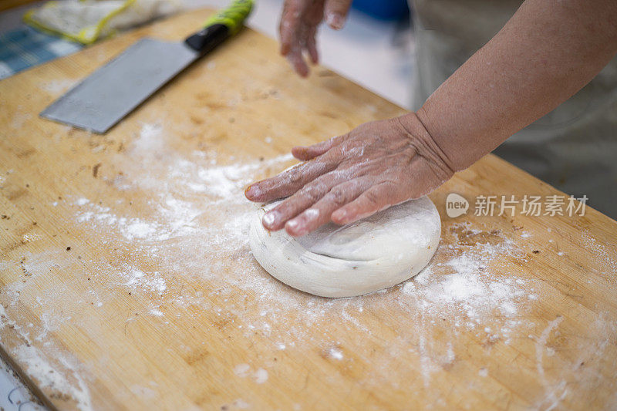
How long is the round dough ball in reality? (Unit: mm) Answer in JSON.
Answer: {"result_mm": 165}
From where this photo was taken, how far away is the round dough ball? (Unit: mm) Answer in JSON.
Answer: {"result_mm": 630}
